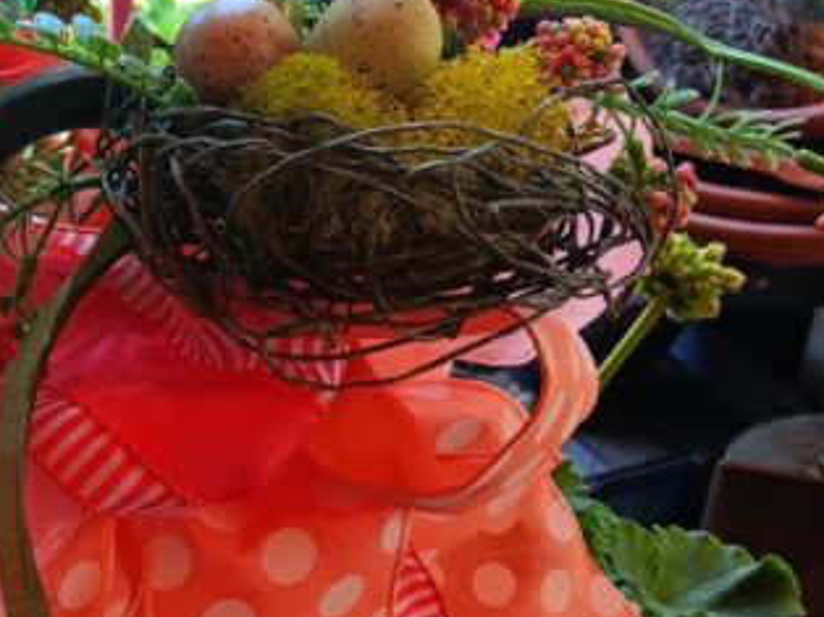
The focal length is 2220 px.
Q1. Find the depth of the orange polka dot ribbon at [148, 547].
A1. Around 618 mm.

